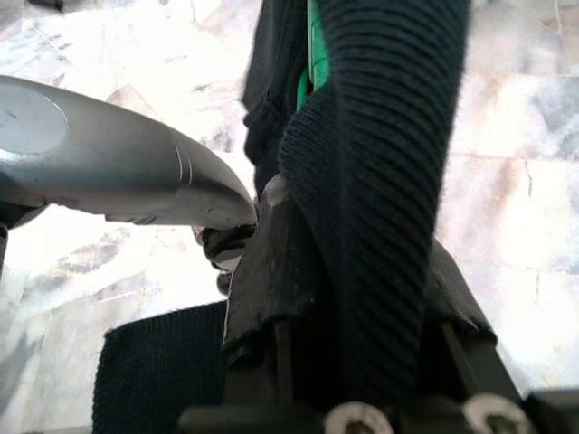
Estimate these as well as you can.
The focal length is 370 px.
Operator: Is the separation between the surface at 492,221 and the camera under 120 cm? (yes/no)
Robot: yes
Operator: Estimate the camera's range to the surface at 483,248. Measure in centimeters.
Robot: roughly 76.1 cm
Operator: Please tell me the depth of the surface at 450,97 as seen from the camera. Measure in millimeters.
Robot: roughly 77 mm
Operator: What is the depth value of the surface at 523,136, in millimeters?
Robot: roughly 856 mm
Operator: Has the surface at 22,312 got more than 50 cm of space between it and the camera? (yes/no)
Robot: yes
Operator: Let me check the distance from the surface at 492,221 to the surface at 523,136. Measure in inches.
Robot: roughly 9.6 in
